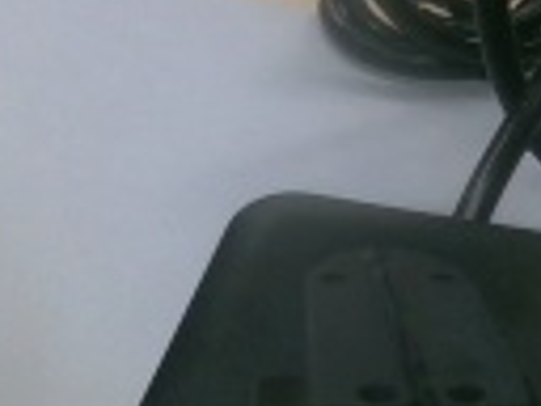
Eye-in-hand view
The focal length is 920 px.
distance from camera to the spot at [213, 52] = 10.9 inches
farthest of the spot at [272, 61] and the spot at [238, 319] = The spot at [272, 61]
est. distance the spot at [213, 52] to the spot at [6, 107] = 2.4 inches
